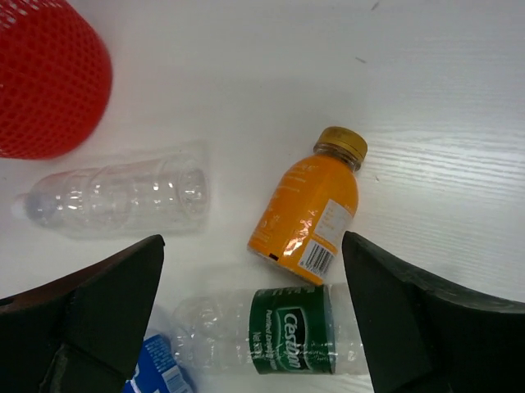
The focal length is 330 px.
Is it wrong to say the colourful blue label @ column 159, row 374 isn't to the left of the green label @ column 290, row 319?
yes

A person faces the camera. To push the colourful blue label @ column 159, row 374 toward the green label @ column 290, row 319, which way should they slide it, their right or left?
left

